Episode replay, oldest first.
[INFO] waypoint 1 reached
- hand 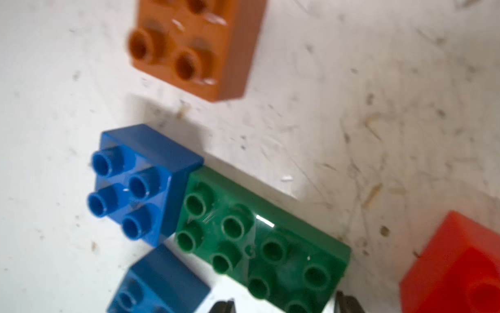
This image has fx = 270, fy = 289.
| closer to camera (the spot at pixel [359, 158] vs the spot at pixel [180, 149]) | the spot at pixel [359, 158] |
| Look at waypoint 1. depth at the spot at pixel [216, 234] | 103 millimeters |
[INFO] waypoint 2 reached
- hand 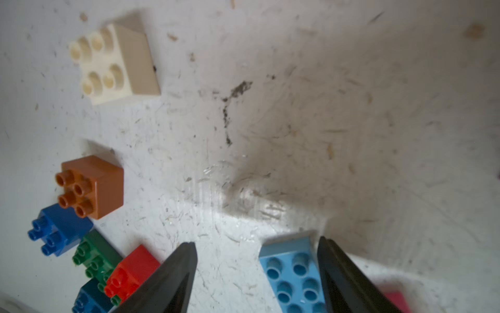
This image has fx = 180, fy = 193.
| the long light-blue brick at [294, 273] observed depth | 98 millimeters |
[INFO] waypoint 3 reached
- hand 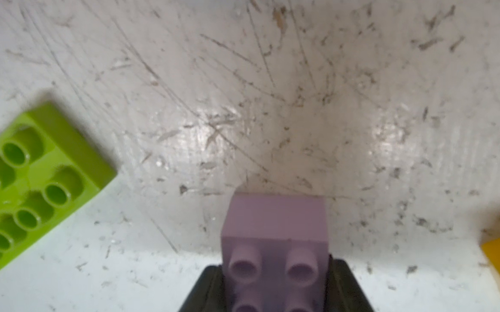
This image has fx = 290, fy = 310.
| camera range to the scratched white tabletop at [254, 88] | 91 millimeters |
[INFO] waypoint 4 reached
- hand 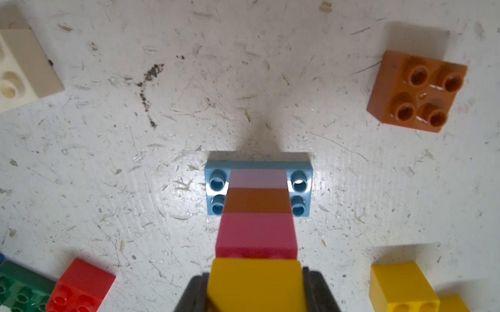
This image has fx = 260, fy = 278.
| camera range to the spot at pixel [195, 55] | 139 millimeters |
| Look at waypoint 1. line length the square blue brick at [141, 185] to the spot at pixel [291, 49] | 68 millimeters |
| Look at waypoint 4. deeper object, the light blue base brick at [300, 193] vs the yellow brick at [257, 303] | the light blue base brick |
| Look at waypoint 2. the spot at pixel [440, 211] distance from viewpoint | 87 millimeters |
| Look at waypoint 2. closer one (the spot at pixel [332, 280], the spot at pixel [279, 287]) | the spot at pixel [332, 280] |
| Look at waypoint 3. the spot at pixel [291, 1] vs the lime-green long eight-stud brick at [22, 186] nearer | the spot at pixel [291, 1] |
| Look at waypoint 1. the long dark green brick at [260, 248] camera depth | 95 millimeters |
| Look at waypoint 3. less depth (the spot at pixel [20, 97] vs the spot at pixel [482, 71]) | the spot at pixel [482, 71] |
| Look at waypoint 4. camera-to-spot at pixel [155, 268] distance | 199 millimeters |
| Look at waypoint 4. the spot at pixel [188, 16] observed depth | 132 millimeters |
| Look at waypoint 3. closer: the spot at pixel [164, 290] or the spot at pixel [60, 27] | the spot at pixel [60, 27] |
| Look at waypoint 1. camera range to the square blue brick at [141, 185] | 102 millimeters |
